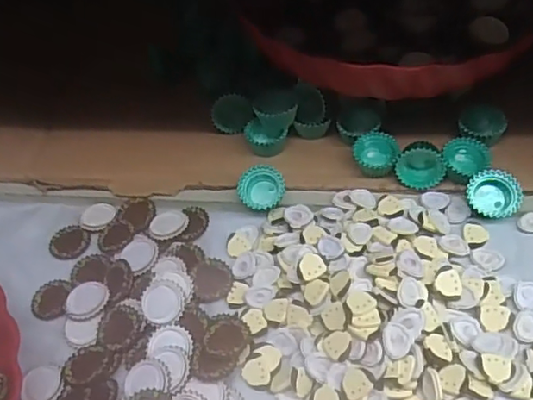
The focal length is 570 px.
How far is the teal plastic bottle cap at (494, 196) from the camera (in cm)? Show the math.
Opposite edges: (465, 194), (523, 194)
Physical span ~ 3.8 cm
Span in the image = 523 - 465 = 58 px
Depth = focal length * physical span / span in the image = 570 * 3.8 / 58 = 37.3 cm
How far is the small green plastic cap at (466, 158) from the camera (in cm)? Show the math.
Opposite edges: (442, 157), (491, 157)
Physical span ~ 3.4 cm
Span in the image = 491 - 442 = 49 px
Depth = focal length * physical span / span in the image = 570 * 3.4 / 49 = 39.6 cm
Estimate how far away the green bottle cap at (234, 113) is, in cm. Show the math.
Opposite edges: (210, 114), (253, 114)
Physical span ~ 3.3 cm
Span in the image = 253 - 210 = 43 px
Depth = focal length * physical span / span in the image = 570 * 3.3 / 43 = 43.7 cm
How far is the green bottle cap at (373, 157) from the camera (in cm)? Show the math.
Opposite edges: (352, 152), (400, 152)
Physical span ~ 3.4 cm
Span in the image = 400 - 352 = 48 px
Depth = focal length * physical span / span in the image = 570 * 3.4 / 48 = 40.4 cm
